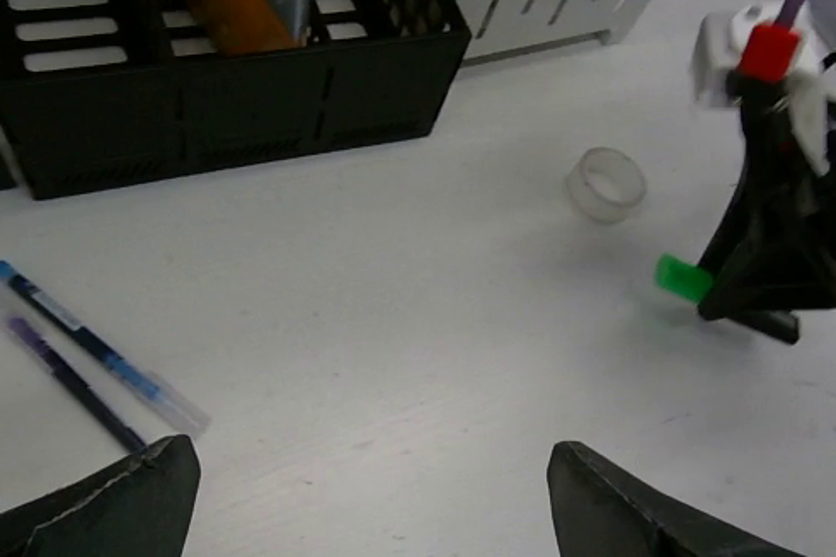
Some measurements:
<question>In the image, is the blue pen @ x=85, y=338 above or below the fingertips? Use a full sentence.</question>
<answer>The blue pen @ x=85, y=338 appears above the fingertips in the image.</answer>
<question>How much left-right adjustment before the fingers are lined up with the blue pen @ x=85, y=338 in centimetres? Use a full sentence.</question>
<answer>The lateral shift required before the jaws line up with the blue pen @ x=85, y=338 is 15.7 cm to the left.</answer>
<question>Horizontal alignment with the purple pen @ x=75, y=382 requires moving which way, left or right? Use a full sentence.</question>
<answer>In the photo, the purple pen @ x=75, y=382 is found to the left of the gripper.</answer>
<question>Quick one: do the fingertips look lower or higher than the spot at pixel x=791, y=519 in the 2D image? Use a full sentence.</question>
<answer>The fingertips are higher in the 2D image.</answer>
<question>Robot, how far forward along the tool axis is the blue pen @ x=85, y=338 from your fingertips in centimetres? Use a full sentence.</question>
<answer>The approach-axis offset between the TCP and the blue pen @ x=85, y=338 is 15.5 cm.</answer>
